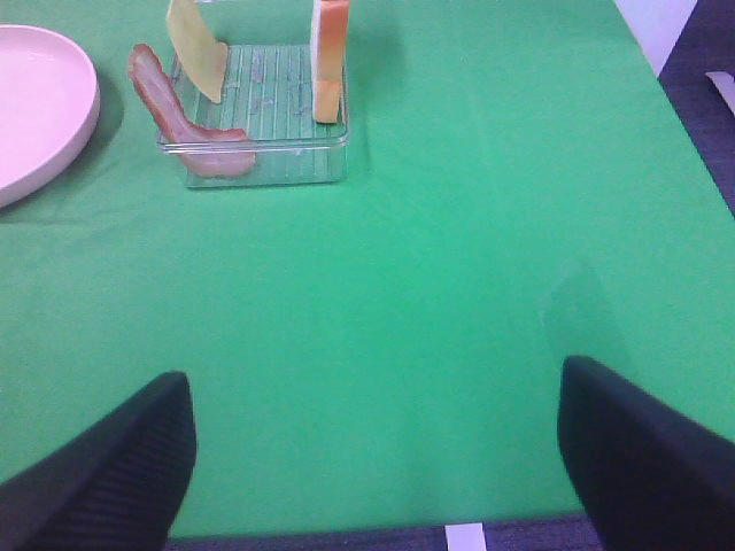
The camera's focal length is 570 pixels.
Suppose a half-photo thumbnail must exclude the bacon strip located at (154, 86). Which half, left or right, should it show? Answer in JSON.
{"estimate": "right"}
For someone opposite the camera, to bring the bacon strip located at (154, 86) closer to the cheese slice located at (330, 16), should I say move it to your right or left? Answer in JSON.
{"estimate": "left"}
